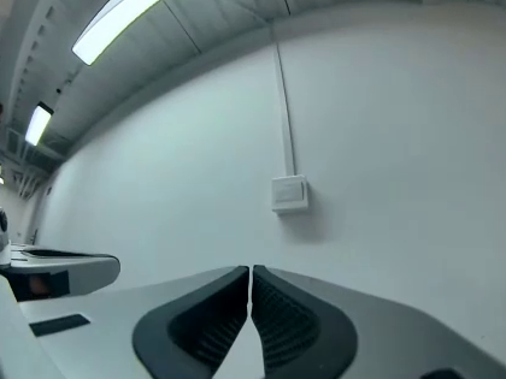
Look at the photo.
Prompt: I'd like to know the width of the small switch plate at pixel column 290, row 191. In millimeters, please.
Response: 83 mm

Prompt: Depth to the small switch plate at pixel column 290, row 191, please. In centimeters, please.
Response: 42.7 cm

